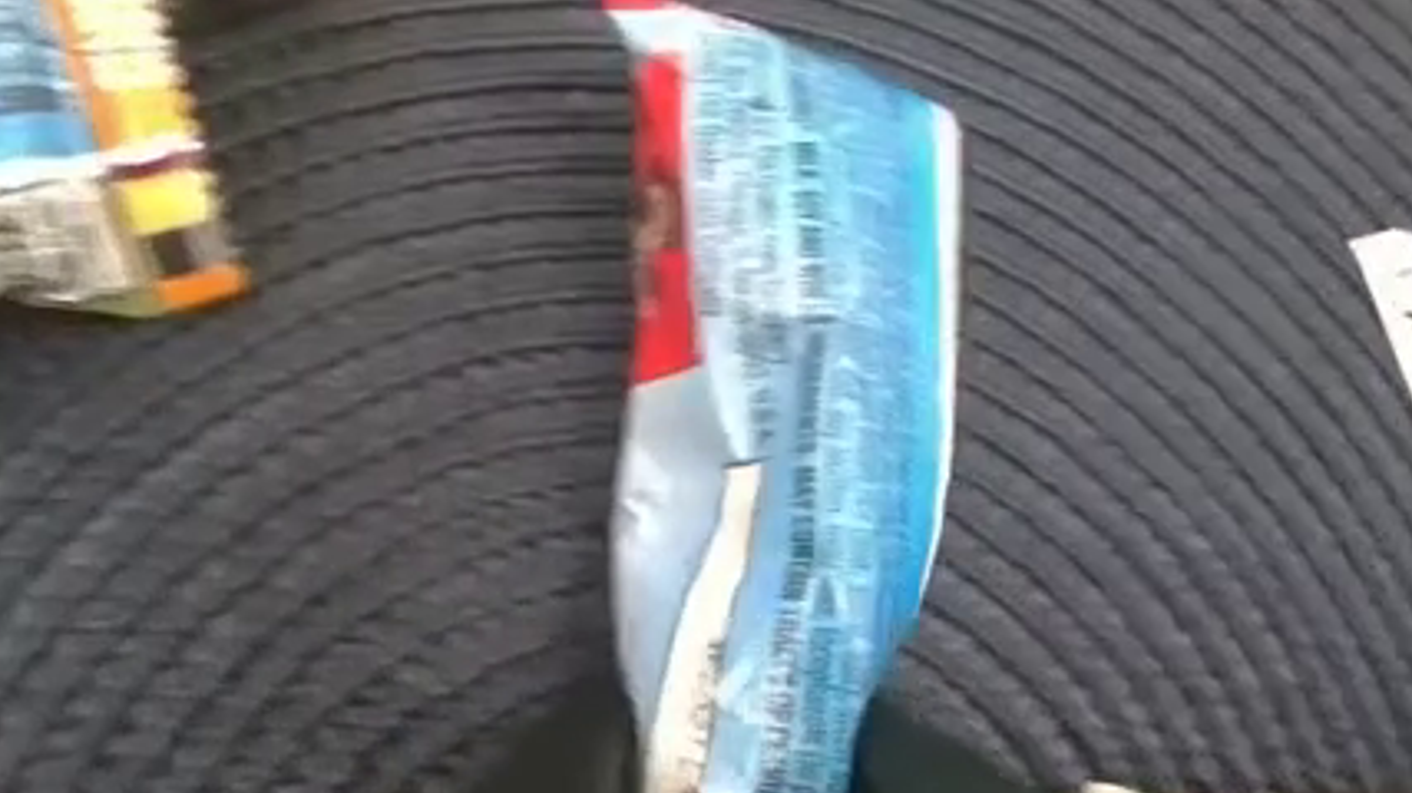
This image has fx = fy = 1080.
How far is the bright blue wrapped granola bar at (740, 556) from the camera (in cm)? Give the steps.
Actual size ~ 3.1 cm
Endpoints: (615, 556), (935, 557)
Apparent size = sqrt((935 - 615)**2 + (557 - 556)**2) = 320 px
Distance from the camera = focal length * actual size / apparent size = 1080 * 3.1 / 320 = 10.5 cm
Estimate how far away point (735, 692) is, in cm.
9.5
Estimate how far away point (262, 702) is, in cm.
11.2
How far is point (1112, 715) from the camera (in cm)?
12.9
